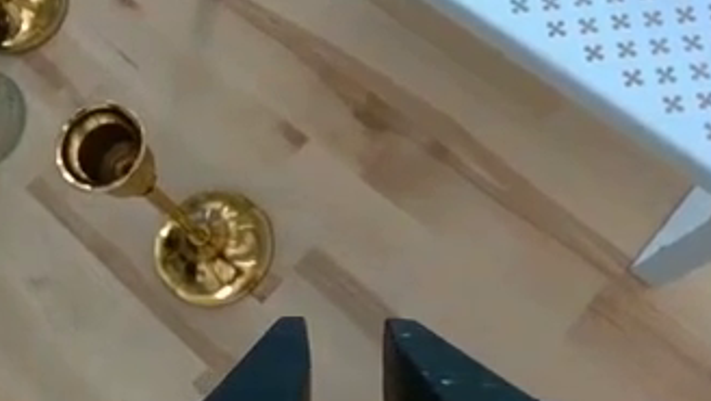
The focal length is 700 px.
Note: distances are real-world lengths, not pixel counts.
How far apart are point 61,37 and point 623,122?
1.105 ft

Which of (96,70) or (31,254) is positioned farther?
(96,70)

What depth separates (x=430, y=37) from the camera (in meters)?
0.417

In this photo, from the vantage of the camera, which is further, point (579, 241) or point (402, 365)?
point (579, 241)

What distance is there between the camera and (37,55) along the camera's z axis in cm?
42.9

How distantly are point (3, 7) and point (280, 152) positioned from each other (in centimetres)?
20.7

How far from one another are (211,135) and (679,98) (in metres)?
0.248

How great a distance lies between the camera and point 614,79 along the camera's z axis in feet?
0.833

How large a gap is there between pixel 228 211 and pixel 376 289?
91 millimetres

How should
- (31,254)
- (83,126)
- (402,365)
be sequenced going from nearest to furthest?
(402,365), (83,126), (31,254)

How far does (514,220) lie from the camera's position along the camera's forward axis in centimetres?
38.2

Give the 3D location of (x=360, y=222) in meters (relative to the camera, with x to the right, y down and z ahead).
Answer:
(0.002, 0.012, 0.386)

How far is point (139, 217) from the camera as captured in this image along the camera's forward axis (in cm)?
39.3

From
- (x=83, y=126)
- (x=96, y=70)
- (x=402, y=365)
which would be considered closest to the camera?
(x=402, y=365)

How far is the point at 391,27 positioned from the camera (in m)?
0.420

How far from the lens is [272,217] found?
1.277 feet

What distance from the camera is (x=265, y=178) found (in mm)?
396

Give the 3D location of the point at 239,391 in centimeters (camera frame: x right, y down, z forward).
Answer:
(-1.3, 2.2, 7.8)

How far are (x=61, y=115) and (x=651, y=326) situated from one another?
348 mm

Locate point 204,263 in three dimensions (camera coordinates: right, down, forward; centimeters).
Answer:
(-8.2, 3.4, 37.5)

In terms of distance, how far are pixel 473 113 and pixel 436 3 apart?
12.8 centimetres

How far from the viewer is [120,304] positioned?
0.378m

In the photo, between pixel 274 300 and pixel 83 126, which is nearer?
pixel 83 126
